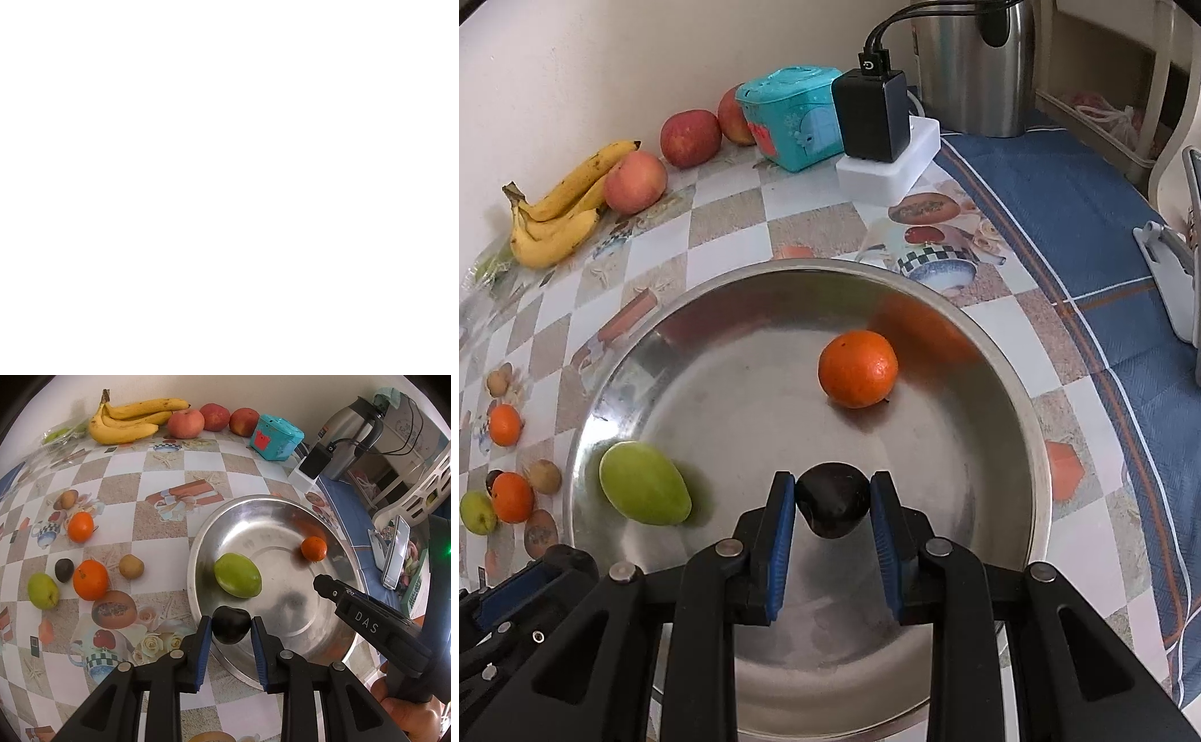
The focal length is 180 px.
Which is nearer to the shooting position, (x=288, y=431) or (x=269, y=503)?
(x=269, y=503)

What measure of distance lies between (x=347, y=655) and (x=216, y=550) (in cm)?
20.0

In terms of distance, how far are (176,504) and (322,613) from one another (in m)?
0.238

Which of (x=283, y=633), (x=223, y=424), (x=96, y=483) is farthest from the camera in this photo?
(x=223, y=424)

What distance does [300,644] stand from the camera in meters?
0.176

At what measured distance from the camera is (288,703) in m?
0.042

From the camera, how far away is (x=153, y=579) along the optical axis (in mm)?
169

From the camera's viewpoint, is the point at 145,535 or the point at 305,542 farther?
the point at 305,542

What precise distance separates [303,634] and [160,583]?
6.79 inches

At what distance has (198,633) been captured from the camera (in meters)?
0.091

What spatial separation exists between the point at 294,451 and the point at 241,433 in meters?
0.154

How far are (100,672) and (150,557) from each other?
0.442 feet

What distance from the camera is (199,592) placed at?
0.491ft

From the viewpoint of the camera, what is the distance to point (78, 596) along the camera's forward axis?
13.8cm

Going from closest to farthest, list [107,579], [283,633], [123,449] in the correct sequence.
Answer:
[107,579] → [283,633] → [123,449]

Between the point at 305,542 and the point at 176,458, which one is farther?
the point at 176,458

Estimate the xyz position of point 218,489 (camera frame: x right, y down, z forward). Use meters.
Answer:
(-0.010, -0.100, 0.241)

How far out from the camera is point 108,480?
206mm

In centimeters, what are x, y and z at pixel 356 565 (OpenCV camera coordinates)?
(23.7, 0.8, 25.6)

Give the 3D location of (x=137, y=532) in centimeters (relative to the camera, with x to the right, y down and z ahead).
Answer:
(-10.2, -3.2, 18.6)

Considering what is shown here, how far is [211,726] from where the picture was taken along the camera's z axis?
11.5 cm

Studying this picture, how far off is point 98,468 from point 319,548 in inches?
14.30

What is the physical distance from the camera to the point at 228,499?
237mm
